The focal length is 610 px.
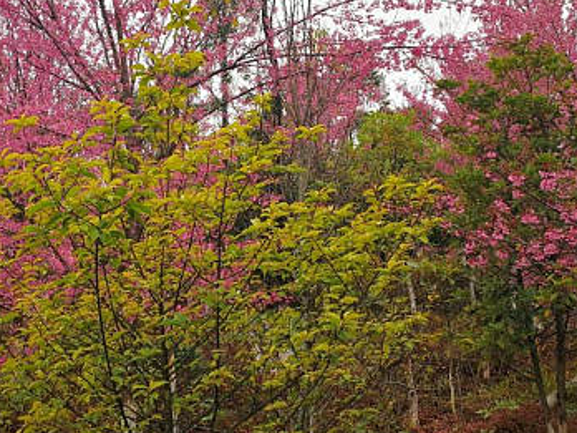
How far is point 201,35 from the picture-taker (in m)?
5.58

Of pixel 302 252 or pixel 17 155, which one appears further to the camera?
pixel 302 252

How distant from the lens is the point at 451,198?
6888 mm

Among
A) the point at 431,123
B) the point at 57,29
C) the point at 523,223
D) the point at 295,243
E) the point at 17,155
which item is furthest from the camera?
the point at 431,123

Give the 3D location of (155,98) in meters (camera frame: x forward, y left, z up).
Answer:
(3.09, 0.70, 0.61)

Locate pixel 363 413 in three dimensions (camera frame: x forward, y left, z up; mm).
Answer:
(4052, -452, -1253)

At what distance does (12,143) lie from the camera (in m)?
5.44

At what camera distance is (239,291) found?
3022mm

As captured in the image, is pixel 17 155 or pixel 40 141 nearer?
pixel 17 155

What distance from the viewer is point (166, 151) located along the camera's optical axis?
4.64m

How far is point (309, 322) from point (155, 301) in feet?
3.05

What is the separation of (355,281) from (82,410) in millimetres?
1881

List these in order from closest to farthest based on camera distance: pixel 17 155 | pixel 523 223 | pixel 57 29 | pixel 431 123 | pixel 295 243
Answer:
pixel 17 155
pixel 295 243
pixel 57 29
pixel 523 223
pixel 431 123

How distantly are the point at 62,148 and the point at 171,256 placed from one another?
2.61 ft

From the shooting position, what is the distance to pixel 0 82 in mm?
6435

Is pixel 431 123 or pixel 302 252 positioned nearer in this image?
pixel 302 252

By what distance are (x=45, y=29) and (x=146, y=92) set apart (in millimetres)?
2640

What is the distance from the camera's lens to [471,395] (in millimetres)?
11012

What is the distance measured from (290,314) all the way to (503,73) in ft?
12.9

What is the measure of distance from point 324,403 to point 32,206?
2674 mm

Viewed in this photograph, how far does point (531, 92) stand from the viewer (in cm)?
634

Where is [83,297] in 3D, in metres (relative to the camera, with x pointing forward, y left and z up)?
(3.06, 1.07, -0.42)

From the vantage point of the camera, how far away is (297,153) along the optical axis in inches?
246
